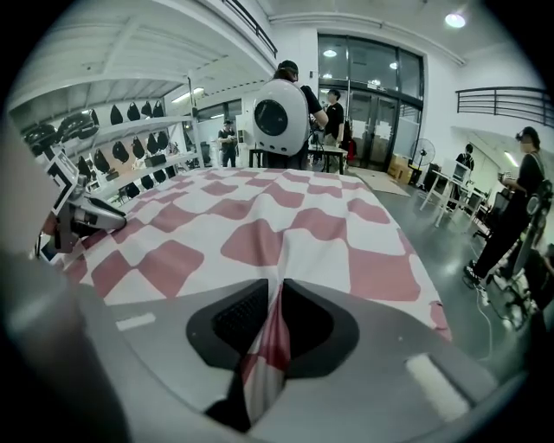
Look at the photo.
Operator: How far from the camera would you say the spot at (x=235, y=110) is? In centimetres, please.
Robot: 384.2
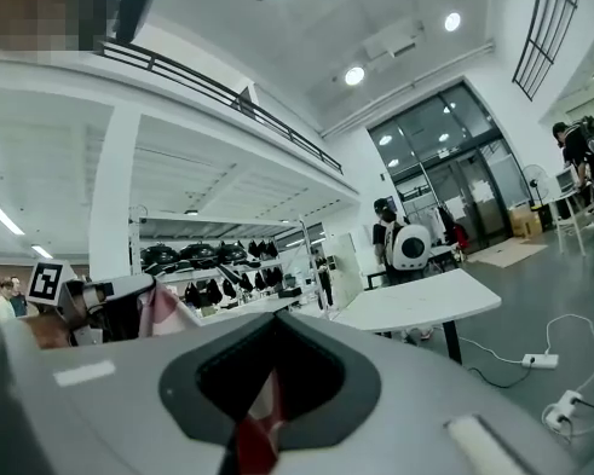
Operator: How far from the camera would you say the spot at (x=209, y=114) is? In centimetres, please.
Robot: 148.9
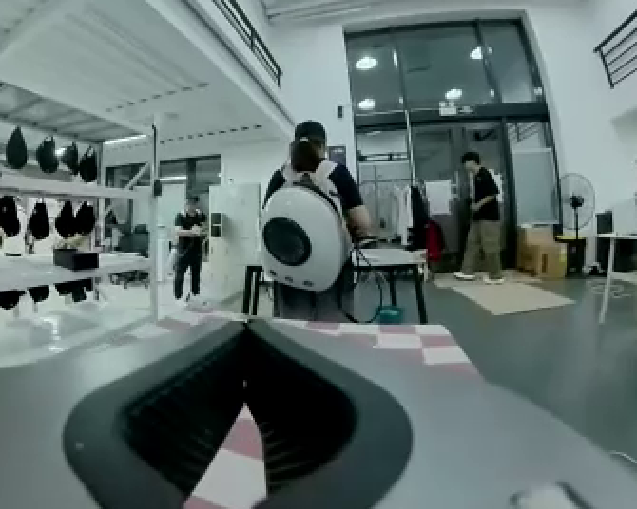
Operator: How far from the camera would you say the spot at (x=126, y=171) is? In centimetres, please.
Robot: 533.5
